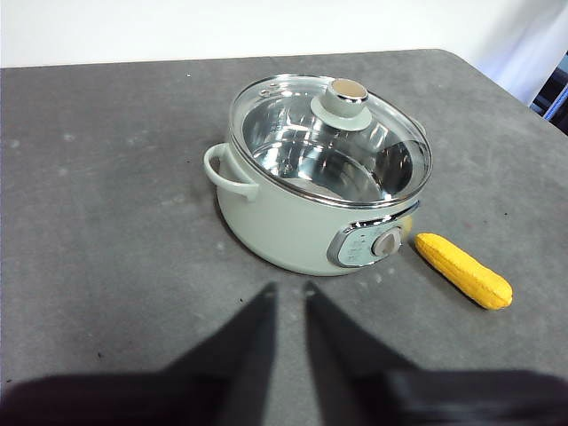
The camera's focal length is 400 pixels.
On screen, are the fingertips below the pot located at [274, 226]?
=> Yes
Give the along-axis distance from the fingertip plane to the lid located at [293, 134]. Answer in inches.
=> ~17.0 in
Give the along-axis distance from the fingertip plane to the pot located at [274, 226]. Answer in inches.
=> ~10.8 in
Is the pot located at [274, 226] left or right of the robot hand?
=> Left
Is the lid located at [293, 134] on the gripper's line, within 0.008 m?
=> No
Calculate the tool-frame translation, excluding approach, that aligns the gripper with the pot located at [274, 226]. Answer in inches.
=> Left 0.7 in, down 3.5 in
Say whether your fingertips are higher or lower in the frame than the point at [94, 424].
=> Higher
